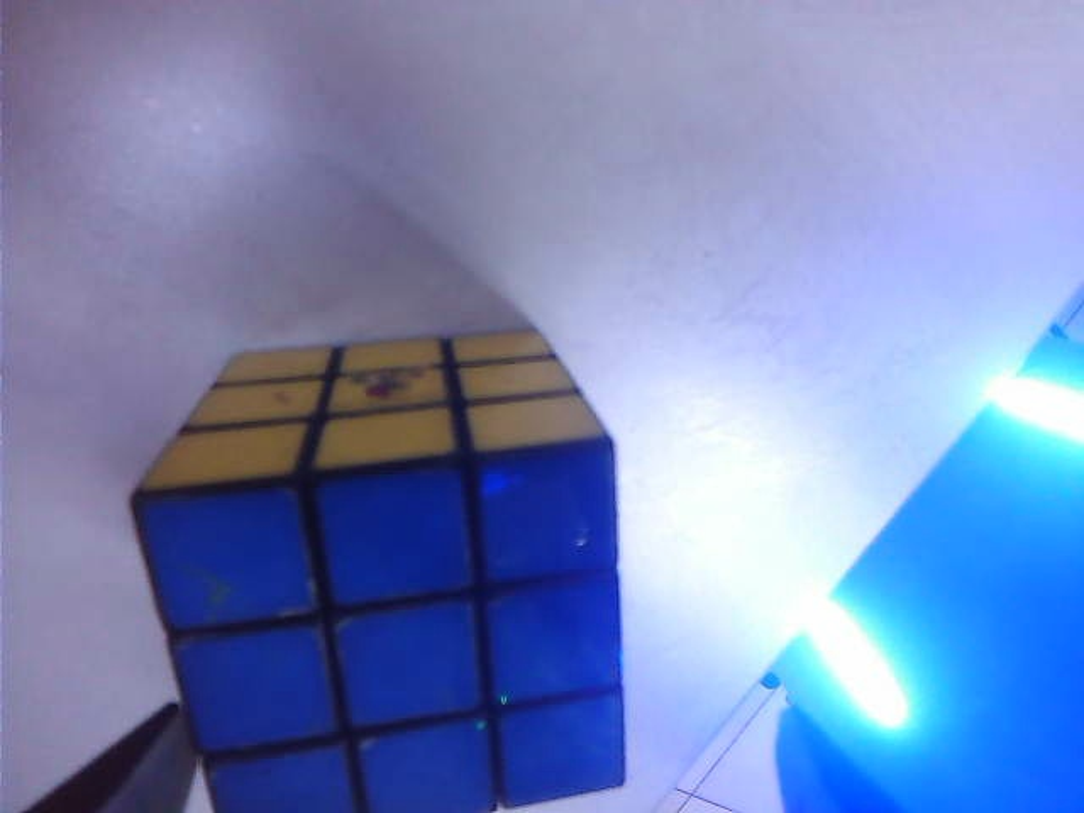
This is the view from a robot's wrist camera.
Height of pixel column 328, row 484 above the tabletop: 56 millimeters
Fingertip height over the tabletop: 67 millimeters
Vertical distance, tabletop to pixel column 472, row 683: 57 millimeters
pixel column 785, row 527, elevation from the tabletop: 0 millimeters
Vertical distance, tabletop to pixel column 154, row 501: 56 millimeters
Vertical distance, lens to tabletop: 143 millimeters
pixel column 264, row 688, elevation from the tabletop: 57 millimeters
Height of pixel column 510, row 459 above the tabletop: 56 millimeters
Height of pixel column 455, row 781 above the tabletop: 56 millimeters
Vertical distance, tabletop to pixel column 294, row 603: 56 millimeters
